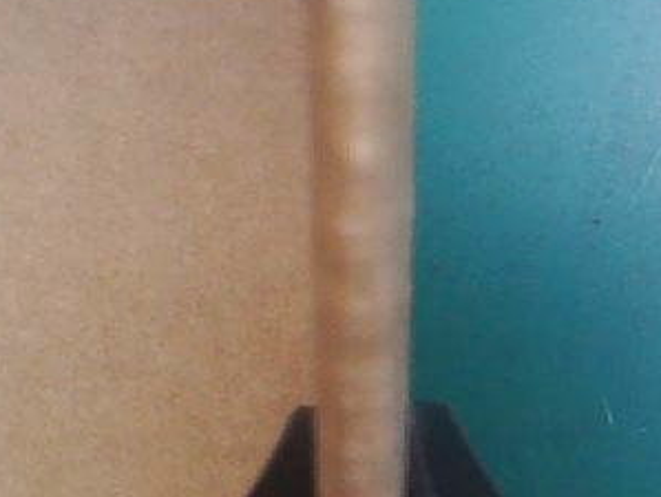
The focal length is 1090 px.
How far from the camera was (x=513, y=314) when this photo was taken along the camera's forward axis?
0.33m

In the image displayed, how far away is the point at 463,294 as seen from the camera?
0.34 metres

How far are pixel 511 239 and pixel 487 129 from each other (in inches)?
1.44

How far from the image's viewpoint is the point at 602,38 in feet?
1.09

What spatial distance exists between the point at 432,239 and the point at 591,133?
5.9cm

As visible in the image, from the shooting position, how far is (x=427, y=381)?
1.107 ft

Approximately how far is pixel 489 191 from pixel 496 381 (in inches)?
2.31

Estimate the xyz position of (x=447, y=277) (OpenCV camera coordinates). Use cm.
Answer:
(3.7, 0.9, 34.0)

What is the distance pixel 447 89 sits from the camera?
0.35 metres

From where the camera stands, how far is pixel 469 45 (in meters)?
0.35

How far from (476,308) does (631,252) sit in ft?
0.16

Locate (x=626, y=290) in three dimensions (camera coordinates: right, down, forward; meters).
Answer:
(0.087, 0.012, 0.318)

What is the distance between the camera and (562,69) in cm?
33.6

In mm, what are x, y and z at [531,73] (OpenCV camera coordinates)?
(63, -55, 340)

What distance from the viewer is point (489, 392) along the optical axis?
1.081 feet

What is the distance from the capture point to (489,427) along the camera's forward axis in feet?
1.08
